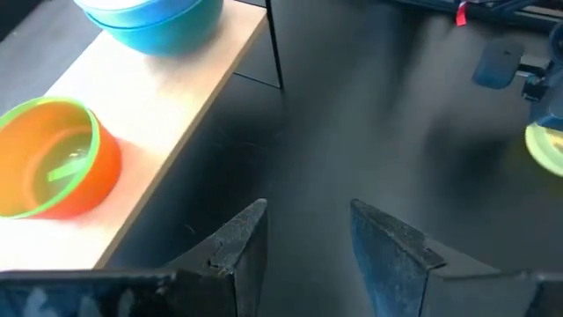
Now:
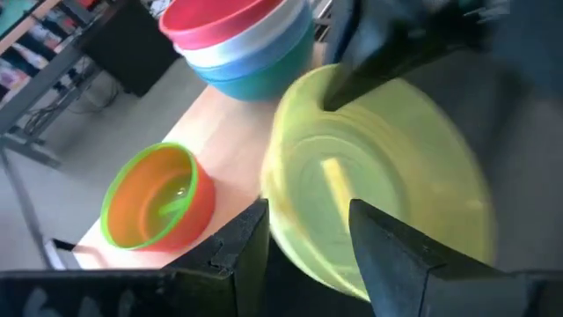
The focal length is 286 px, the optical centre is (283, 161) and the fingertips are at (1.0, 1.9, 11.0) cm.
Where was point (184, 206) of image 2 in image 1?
[83, 169]
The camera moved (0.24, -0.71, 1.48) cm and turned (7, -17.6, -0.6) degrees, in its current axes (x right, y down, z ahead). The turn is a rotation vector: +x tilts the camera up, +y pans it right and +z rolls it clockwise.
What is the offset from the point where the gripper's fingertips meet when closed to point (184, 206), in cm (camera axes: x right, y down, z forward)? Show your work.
Same point in image 1: (83, 169)
Lens distortion: small
With the camera's turn undone = (83, 169) rotated by (-7, 17.6, 0.6) degrees = (192, 199)
Parallax in x = 192 - 184 = 8 px, too small to triangulate
Depth by eye: about 25.9 cm
Right of the camera = (x - centre x) * depth / focal length = (184 - 283) * 25.9 / 286 = -9.0 cm
Down from the camera = (y - centre y) * depth / focal length = (206 - 161) * 25.9 / 286 = 4.1 cm
From the fingertips = (right, down, depth) - fingertips = (-9.0, 4.1, 25.9) - (1.0, 1.9, 11.0) = (-10.0, 2.2, 14.9) cm
Between the fingers? no
